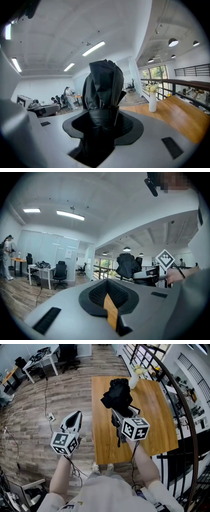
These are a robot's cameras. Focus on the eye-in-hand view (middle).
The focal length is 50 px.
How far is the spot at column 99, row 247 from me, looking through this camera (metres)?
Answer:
about 3.11 m
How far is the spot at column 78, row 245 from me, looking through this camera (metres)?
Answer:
about 2.63 m
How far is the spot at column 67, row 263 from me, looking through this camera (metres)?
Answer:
about 2.21 m
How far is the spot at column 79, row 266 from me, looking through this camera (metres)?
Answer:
about 4.78 m
